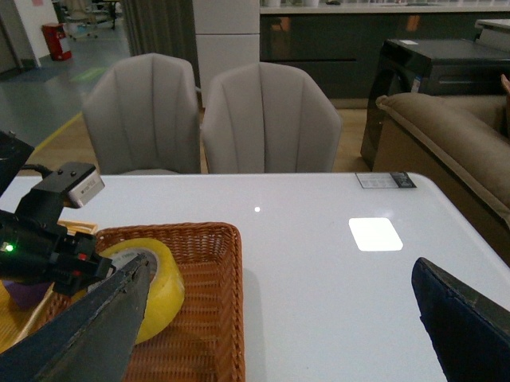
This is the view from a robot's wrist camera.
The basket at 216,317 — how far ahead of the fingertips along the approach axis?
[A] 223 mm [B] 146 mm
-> [A] 223 mm
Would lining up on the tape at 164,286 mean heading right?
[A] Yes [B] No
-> [B] No
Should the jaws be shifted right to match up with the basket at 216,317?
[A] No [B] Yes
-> [A] No
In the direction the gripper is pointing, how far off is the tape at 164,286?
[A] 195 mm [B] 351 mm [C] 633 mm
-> [A] 195 mm
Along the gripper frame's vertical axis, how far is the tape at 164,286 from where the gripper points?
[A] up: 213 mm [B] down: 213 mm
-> [B] down: 213 mm
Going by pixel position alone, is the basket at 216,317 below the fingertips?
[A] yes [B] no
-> [A] yes
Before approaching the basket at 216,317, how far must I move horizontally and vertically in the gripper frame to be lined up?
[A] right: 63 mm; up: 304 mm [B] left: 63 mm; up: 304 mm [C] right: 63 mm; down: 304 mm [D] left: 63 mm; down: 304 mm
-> [D] left: 63 mm; down: 304 mm
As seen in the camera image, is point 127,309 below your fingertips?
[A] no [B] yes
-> [B] yes
